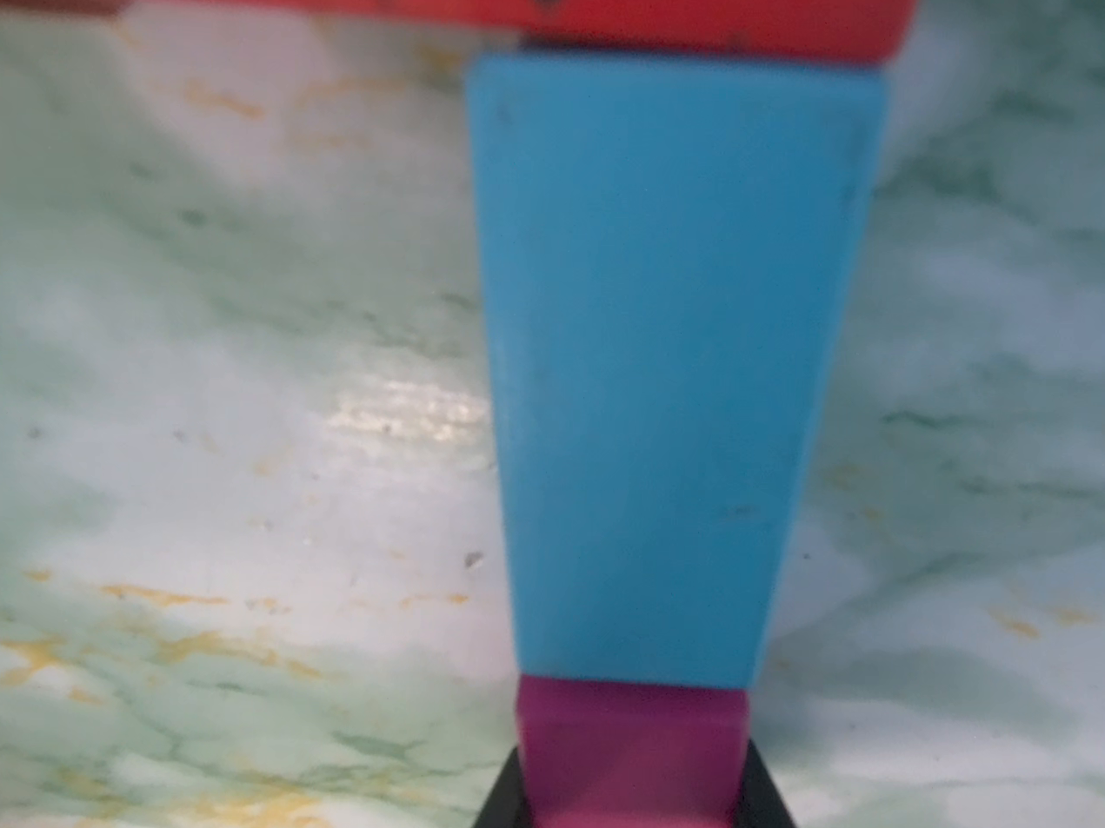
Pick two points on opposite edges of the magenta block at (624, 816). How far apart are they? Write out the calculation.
Physical size: about 2.7 cm
Edges: (531, 810), (731, 823)
Size in the image = sqrt((731 - 531)^2 + (823 - 810)^2) = 200 px
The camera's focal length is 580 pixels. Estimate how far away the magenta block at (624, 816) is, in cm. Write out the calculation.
Depth = focal length * physical size / size in the image = 580 * 2.7 / 200 = 7.8 cm
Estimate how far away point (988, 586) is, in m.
0.08
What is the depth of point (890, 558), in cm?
7.4
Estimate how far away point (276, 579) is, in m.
0.08
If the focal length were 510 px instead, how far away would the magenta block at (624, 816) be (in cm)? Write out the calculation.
Depth = focal length * physical size / size in the image = 510 * 2.7 / 200 = 6.9 cm
